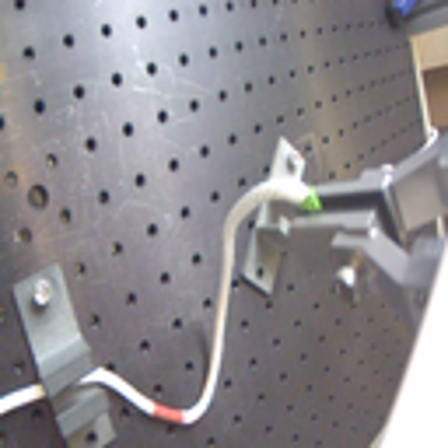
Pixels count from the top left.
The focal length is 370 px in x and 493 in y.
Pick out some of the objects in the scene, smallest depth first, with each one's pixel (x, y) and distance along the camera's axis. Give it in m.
1. white cable: [15, 400], 0.176 m
2. gray metal bracket: [61, 355], 0.180 m
3. gray metal bracket: [271, 229], 0.264 m

